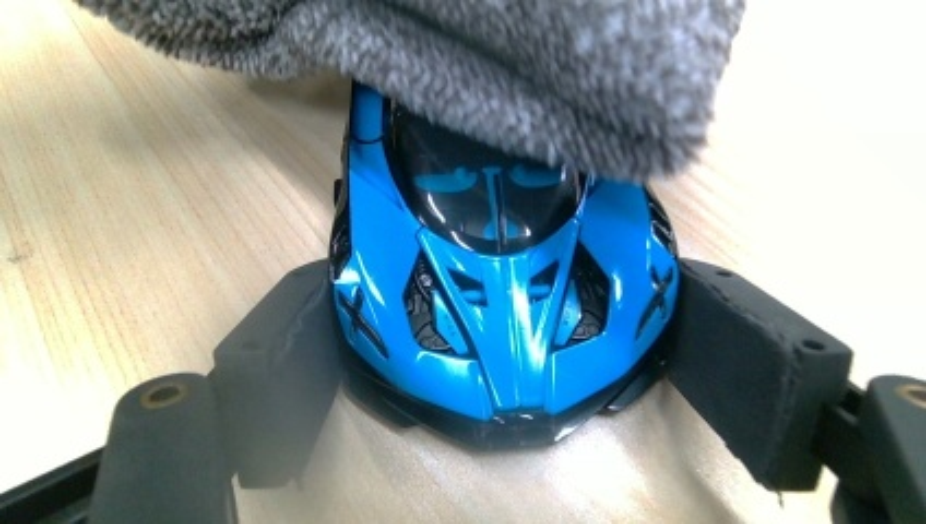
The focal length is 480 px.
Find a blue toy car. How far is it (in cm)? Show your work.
Pixel: (503, 256)
Opposite edges: (332, 236), (650, 351)
Size in the image = sqrt((650 - 332)^2 + (351 - 236)^2) = 338 px
Real size ≈ 5.6 cm
Distance from the camera = focal length * real size / size in the image = 480 * 5.6 / 338 = 8.0 cm
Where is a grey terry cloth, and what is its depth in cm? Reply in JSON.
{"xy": [573, 81], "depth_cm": 7.3}
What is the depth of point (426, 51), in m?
0.09
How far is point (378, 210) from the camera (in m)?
0.08
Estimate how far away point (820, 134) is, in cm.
13.7
